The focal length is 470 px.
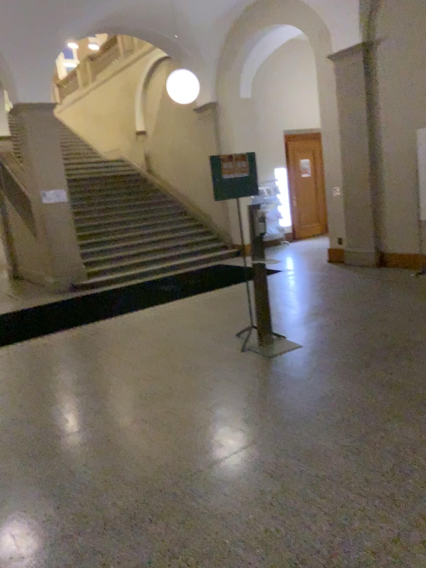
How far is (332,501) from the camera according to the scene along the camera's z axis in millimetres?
2240

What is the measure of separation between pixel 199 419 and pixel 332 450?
0.93m

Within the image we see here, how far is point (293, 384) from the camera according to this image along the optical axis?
3.56 meters

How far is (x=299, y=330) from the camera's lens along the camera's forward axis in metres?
4.69

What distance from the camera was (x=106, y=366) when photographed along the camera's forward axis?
438 centimetres

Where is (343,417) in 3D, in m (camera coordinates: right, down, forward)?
(0.83, 0.88, 2.97)

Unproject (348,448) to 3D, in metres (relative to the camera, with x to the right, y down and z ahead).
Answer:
(0.76, 0.95, 2.64)

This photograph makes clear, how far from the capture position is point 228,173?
14.5 ft

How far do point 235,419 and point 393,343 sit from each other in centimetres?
172

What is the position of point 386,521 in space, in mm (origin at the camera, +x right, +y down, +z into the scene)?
(762, 1066, 2072)

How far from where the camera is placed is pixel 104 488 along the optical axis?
2.54 m

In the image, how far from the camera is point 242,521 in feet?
7.17

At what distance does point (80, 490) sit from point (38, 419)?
3.49ft

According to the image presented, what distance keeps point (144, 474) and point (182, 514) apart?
0.42 meters

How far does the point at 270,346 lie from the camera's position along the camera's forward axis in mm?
4363

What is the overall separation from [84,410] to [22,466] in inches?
27.5

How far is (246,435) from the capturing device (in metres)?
2.91

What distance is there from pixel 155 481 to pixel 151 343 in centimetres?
238
